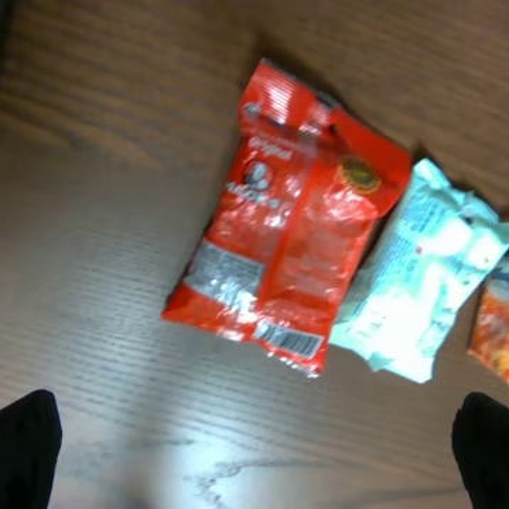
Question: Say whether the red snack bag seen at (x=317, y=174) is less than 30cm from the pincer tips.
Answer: Yes.

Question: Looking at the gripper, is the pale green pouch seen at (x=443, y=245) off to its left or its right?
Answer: Right, judging by the image.

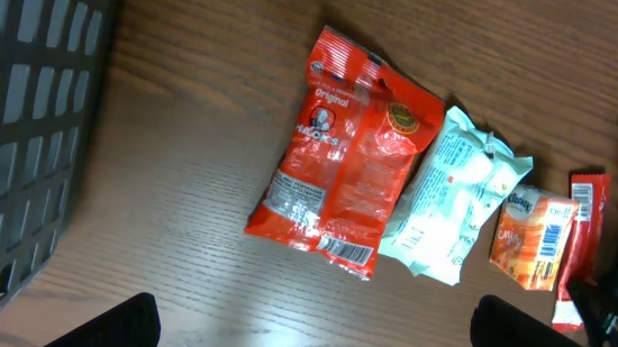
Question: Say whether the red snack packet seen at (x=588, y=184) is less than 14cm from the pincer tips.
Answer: No.

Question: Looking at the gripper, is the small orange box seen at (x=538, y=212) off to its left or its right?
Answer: Right, judging by the image.

